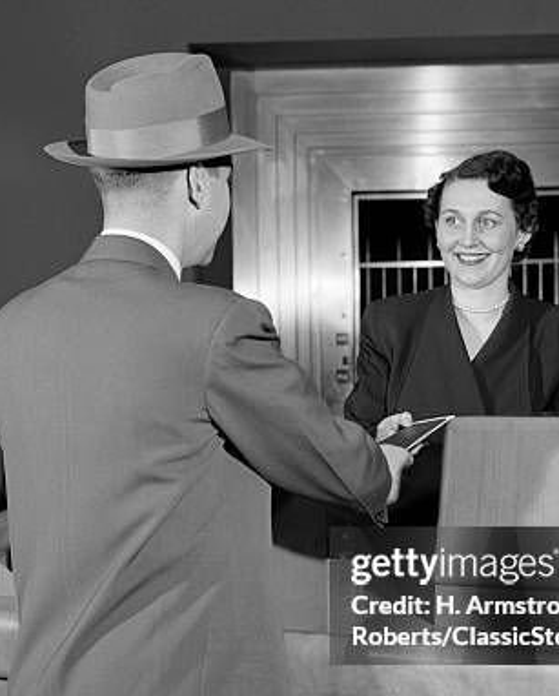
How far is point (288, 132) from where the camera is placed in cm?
506

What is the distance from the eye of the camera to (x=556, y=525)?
196 cm

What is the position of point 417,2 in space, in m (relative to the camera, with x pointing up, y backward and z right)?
(1.09, -4.70, 0.44)

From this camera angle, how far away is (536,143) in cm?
496

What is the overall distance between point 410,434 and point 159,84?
1.87 feet

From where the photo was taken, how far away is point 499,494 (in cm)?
199

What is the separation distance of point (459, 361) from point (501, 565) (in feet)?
2.52

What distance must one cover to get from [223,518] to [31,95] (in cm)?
346

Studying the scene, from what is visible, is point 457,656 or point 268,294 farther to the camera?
point 268,294

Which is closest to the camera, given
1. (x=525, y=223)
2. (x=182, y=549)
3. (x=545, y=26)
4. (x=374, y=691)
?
(x=182, y=549)

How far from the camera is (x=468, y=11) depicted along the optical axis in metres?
4.67

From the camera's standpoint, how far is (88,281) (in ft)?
5.56

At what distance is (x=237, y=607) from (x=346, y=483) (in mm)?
187

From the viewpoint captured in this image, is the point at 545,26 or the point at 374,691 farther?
the point at 545,26

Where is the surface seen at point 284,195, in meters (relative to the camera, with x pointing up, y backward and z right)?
(0.52, -5.04, 0.02)

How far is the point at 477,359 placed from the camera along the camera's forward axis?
2.72 meters

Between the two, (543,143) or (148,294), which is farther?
(543,143)

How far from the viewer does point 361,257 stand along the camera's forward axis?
504 cm

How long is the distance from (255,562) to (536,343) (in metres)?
1.20

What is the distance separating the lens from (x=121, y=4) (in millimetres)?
4845

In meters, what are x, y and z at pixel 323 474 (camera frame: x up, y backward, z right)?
(-0.14, -1.67, 0.05)

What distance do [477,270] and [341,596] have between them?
3.14ft

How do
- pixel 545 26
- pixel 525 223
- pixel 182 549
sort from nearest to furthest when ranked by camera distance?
pixel 182 549 → pixel 525 223 → pixel 545 26
